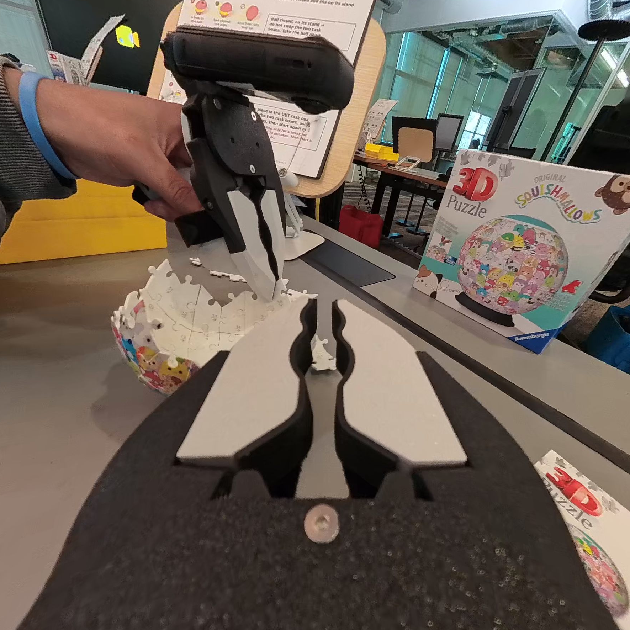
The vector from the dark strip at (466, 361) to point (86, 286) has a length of 43.8 cm.
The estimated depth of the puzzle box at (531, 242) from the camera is 31.8 cm.
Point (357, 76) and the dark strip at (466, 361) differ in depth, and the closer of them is the dark strip at (466, 361).
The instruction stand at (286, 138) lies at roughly 40.0 cm from the camera.
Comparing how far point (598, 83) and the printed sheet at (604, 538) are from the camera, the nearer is the printed sheet at (604, 538).
